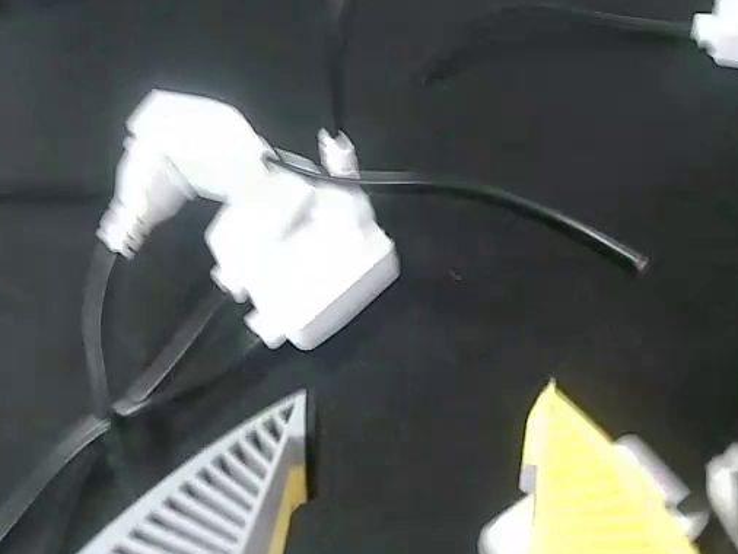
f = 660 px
Depth reading at the white socket block at <296, 251>?
1: 236 mm
2: 132 mm
3: 74 mm

1

So how far away from us is the white plug at <180, 164> in this picture?
1: 243 mm
2: 384 mm

1

Guess how far the surface at <312, 95> is from the lens.
1: 315 mm
2: 159 mm
3: 80 mm
4: 41 mm

1

Which is the more distant of the surface at <419, 353> and the surface at <242, 477>?
1: the surface at <242, 477>
2: the surface at <419, 353>

2

Give the depth of the surface at <56, 419> relative to the camera.
1: 52 mm
2: 24 mm
3: 109 mm
4: 230 mm

4

